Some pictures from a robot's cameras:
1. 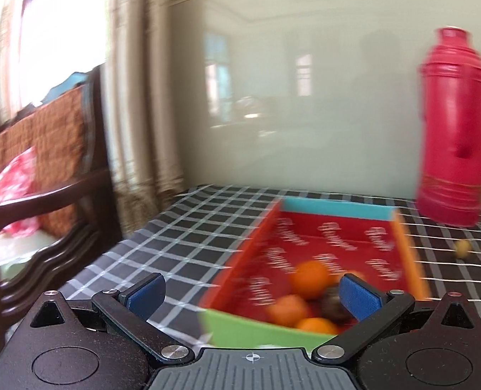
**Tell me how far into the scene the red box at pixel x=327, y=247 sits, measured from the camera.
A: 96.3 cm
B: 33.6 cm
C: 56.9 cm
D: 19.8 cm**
B

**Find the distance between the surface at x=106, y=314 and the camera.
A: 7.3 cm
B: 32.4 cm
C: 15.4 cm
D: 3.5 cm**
A

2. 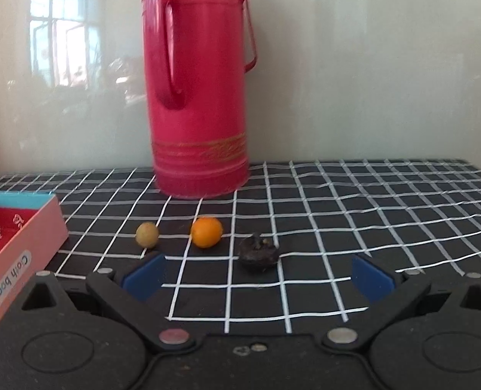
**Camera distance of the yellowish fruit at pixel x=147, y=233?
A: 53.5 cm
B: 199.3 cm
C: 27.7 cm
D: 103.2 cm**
C

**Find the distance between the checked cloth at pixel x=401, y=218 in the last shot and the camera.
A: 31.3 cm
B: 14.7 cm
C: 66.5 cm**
A

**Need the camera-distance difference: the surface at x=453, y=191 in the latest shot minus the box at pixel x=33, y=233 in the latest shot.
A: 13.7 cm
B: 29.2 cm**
A

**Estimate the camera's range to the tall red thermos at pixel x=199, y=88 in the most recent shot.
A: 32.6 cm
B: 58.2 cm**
A

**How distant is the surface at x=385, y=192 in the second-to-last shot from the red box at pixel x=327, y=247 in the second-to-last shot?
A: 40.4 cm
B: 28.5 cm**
B

